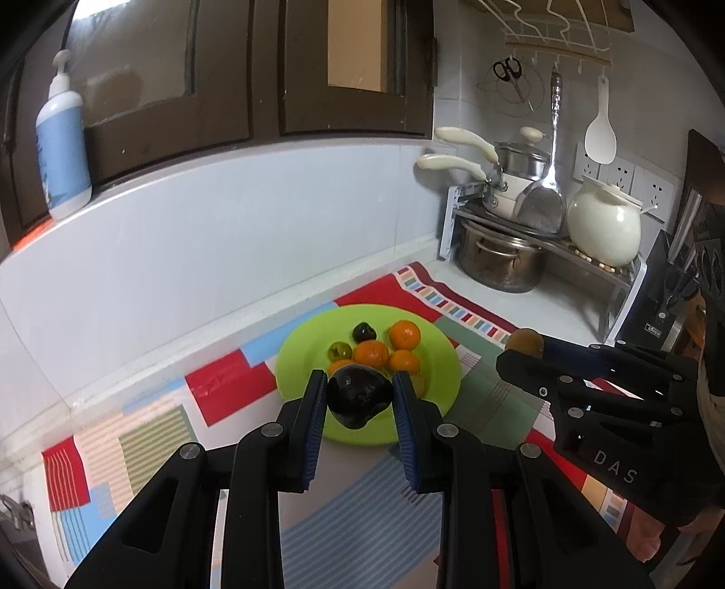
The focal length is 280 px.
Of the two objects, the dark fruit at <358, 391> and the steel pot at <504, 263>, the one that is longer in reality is the steel pot.
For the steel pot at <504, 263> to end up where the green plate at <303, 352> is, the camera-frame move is 13.2 inches left, 5.4 inches down and 4.4 inches back.
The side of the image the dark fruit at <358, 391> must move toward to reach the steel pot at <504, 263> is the right.
